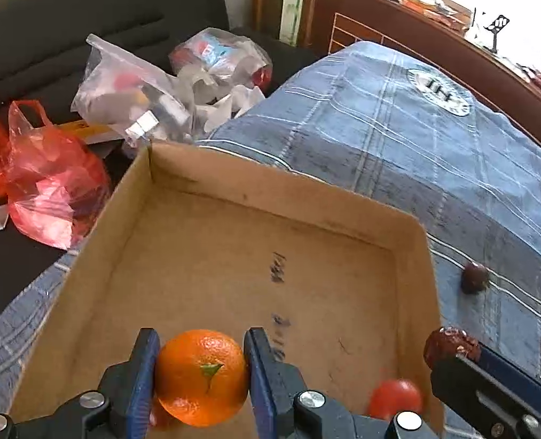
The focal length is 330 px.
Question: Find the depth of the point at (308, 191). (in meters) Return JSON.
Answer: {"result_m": 0.222}

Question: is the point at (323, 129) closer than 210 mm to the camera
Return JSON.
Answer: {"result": false}

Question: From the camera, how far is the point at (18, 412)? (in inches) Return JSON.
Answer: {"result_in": 3.6}

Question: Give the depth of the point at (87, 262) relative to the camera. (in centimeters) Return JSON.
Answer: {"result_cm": 14.8}

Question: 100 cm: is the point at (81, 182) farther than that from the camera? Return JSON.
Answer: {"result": false}

